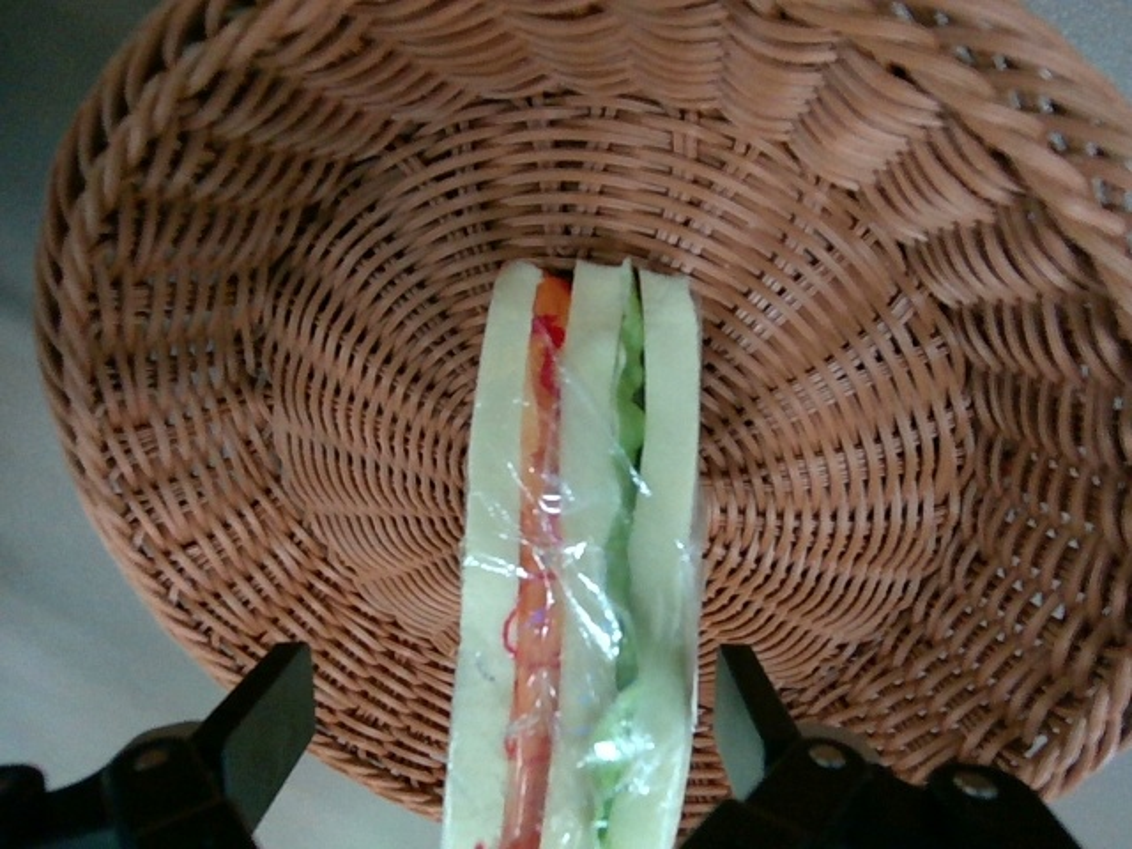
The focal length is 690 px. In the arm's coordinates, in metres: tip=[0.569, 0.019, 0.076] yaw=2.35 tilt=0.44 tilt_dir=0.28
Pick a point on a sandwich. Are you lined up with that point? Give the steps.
Sandwich: at (575, 639)
Where the gripper would land: (519, 653)
Gap right in the picture ≈ 0.015 m
Gap up in the picture ≈ 0.020 m
Picture right, in the arm's axes = (cos(yaw), sin(yaw)) = (cos(2.35), sin(2.35)) = (-0.703, 0.711)
Picture up, in the arm's axes = (-sin(yaw), cos(yaw)) = (-0.711, -0.703)
Move = gap right · picture right + gap up · picture up = 0.015 · (-0.703, 0.711) + 0.020 · (-0.711, -0.703) = (-0.025, -0.003) m
New position = tip + move = (0.569, 0.019) + (-0.025, -0.003) = (0.544, 0.016) m
Distance to move = √((-0.025)² + (-0.003)²) = 0.025 m
Lined up (within 0.02 m)? 0.025 ≥ 0.02, so no
